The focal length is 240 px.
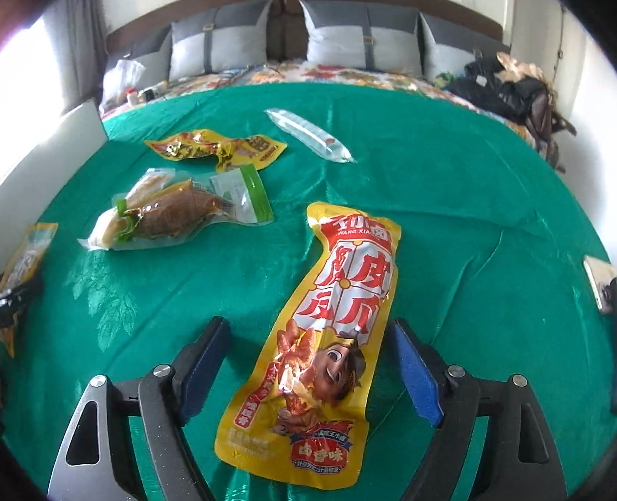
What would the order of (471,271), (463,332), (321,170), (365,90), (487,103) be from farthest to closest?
(487,103) > (365,90) > (321,170) > (471,271) > (463,332)

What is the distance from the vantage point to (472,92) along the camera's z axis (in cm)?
68.4

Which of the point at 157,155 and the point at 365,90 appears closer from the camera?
the point at 157,155

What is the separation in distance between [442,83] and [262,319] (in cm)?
116.7

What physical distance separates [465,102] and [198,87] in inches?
41.09

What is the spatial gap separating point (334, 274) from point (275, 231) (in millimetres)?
61

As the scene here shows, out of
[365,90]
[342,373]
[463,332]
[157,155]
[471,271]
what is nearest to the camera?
[342,373]

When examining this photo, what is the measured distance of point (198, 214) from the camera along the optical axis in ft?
0.506

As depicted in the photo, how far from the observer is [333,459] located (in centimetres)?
6.4

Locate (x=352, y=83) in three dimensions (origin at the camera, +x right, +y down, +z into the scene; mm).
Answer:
(147, -556, 664)

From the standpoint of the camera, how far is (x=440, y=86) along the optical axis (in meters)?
0.766

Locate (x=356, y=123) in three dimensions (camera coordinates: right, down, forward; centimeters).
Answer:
(5.8, -15.6, 26.7)

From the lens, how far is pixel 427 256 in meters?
0.145

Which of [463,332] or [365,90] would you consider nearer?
[463,332]

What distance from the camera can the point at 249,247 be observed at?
0.150 metres

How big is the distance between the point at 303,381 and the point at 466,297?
11.0 centimetres

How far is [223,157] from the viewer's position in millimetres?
204

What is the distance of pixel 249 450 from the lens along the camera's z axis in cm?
6.9

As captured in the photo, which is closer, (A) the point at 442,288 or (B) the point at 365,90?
(A) the point at 442,288

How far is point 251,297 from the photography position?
12.9cm

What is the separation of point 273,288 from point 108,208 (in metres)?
0.203

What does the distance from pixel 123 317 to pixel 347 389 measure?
0.138 metres

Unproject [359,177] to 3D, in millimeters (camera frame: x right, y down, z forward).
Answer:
(43, -61, 195)
